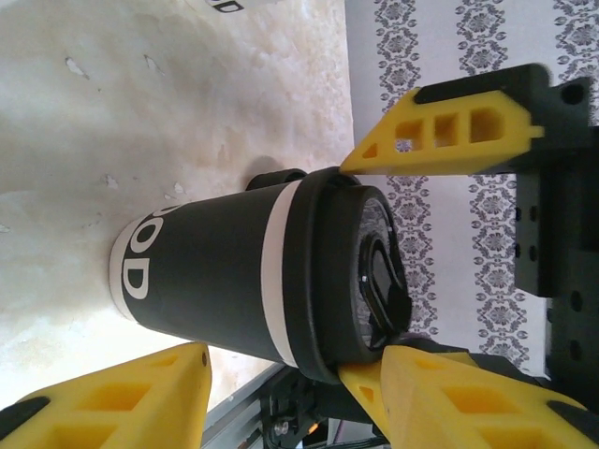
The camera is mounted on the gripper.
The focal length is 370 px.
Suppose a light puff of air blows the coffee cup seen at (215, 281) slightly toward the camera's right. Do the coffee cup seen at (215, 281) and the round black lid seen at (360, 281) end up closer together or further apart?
closer together
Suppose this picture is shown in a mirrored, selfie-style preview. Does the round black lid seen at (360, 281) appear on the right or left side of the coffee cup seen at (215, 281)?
left
